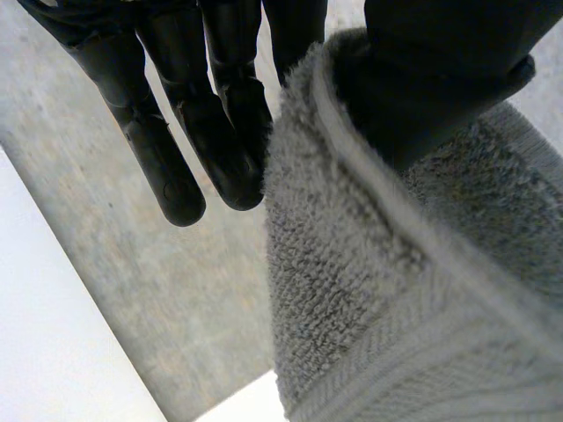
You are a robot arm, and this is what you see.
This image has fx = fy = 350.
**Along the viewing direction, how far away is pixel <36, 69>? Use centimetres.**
approx. 69.6 centimetres

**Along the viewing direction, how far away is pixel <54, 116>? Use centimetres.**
approx. 69.8 centimetres

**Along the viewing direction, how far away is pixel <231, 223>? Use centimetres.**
approx. 72.8 centimetres

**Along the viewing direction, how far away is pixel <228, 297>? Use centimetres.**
approx. 72.2 centimetres

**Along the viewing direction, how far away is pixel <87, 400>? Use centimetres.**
approx. 51.1 centimetres

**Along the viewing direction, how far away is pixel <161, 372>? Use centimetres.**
approx. 70.3 centimetres

